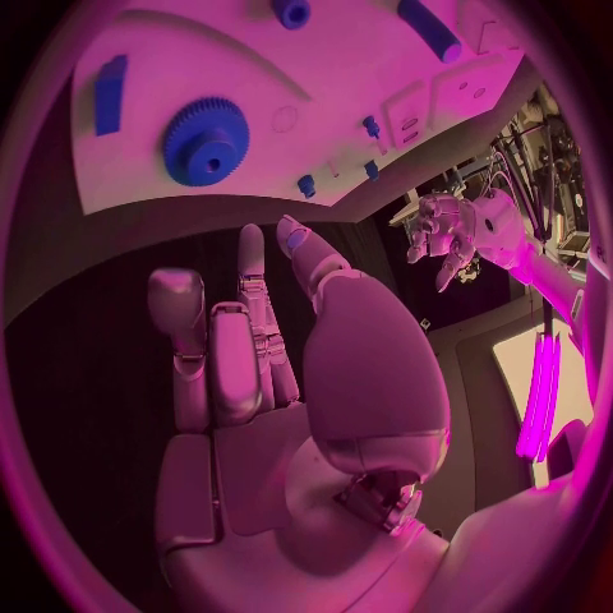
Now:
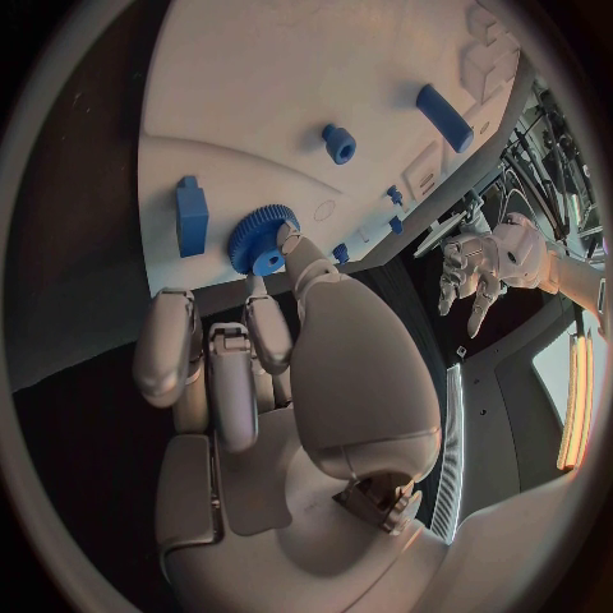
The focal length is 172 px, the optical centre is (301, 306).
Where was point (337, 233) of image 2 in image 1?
[303, 158]
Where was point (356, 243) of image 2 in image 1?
[325, 177]
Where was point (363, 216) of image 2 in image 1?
[333, 144]
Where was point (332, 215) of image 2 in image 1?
[295, 129]
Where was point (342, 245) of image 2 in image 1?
[309, 177]
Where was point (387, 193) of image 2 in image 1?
[363, 123]
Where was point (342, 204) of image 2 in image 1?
[308, 118]
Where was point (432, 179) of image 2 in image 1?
[415, 126]
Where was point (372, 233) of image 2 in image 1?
[344, 170]
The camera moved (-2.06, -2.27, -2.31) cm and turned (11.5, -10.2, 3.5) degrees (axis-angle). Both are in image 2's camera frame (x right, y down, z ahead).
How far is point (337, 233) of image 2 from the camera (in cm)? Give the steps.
Same point in image 1: (303, 158)
Lens distortion: too large to triangulate
Depth by eye: about 20.7 cm
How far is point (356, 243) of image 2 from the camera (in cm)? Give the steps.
Same point in image 1: (325, 177)
Lens distortion: too large to triangulate
Depth by eye: about 27.6 cm
